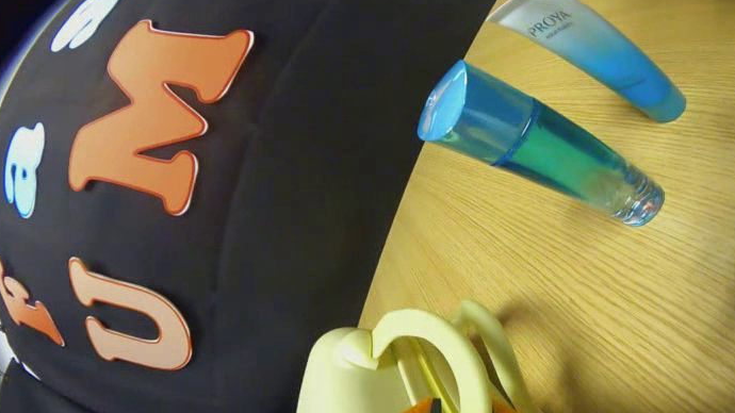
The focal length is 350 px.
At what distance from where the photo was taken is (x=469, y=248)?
423 millimetres

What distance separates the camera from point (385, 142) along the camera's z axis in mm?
707

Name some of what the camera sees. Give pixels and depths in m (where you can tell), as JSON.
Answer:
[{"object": "pale cream suitcase", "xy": [344, 390], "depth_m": 0.171}, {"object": "blue-and-white tube", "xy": [590, 48]}]

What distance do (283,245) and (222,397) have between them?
0.53m

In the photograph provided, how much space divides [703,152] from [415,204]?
535mm

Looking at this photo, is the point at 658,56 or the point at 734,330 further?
the point at 658,56

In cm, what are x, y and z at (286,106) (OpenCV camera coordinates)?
(-17.0, -22.4, 64.5)

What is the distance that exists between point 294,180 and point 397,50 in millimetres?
367

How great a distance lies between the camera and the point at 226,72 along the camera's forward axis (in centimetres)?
58.6

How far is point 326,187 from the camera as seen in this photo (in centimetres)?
70.3

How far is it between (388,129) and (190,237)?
0.48m

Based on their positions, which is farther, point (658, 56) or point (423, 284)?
point (423, 284)

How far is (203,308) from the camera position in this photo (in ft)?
2.25

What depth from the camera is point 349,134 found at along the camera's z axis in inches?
27.02

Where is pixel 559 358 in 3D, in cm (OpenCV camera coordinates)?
(14.7, 13.5, 21.2)

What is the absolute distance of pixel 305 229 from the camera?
0.71 meters

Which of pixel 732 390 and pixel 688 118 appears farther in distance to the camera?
pixel 688 118

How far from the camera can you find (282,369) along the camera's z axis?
77.1 centimetres
